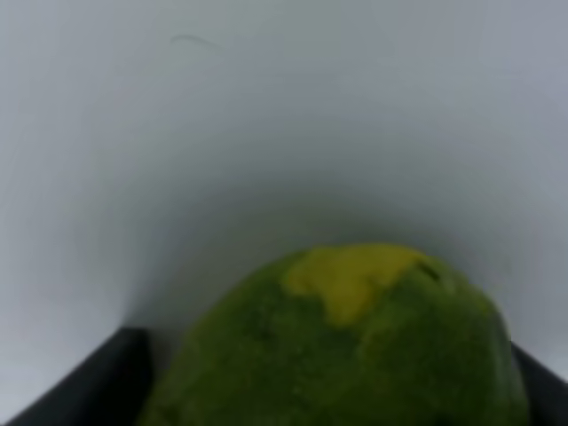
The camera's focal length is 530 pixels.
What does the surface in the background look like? A plain, pale grey surface.
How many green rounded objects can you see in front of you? There is one green rounded object.
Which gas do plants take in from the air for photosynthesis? Carbon dioxide.
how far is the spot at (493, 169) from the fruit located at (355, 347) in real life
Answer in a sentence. A straight line from the fruit located at (355, 347) to the spot at (493, 169) would be 5.5cm long.
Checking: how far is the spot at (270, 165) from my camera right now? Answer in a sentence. In this image, the depth of the spot at (270, 165) is roughly 11.2cm.
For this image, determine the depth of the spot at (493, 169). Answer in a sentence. In camera coordinates, the spot at (493, 169) has a depth of 11.2cm.
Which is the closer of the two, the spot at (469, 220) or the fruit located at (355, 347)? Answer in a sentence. In the comparison between the spot at (469, 220) and the fruit located at (355, 347), the closer to the camera is the fruit located at (355, 347).
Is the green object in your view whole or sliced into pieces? It looks whole.
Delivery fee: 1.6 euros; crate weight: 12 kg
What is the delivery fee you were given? The delivery fee is 1.6 euros.
